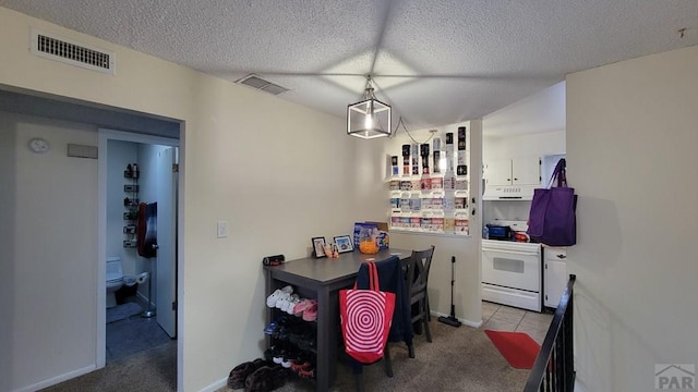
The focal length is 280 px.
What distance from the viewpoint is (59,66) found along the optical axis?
1539mm

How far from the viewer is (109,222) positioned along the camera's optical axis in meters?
4.00

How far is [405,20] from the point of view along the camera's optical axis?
1482 millimetres

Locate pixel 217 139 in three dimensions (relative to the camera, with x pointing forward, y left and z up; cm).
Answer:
(221, 102, 44)

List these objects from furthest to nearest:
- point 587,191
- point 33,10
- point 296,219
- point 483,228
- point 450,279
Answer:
point 483,228 > point 450,279 > point 296,219 > point 587,191 > point 33,10

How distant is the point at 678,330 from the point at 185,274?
323 centimetres

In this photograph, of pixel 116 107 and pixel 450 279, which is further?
pixel 450 279

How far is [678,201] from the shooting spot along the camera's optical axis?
1.79 meters

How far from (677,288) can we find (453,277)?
1.87m

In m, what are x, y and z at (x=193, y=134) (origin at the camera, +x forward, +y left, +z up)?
(2.08, 1.14, 0.45)

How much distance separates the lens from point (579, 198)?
2.13 m

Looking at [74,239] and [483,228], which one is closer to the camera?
[74,239]

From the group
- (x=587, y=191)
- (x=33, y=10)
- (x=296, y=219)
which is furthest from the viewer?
(x=296, y=219)

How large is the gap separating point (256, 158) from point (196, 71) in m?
0.77

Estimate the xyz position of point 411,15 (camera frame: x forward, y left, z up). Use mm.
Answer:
(1445, -318, 916)

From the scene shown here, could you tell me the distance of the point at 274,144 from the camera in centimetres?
260

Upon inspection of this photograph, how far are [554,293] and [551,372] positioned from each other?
2938 mm

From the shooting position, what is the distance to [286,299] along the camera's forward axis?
7.43 feet

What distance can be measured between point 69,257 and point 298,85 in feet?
7.77

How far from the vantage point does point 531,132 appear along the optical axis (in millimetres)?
4074

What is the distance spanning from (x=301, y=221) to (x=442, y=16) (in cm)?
206

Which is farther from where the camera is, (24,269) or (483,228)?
(483,228)

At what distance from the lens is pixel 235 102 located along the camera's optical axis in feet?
7.60
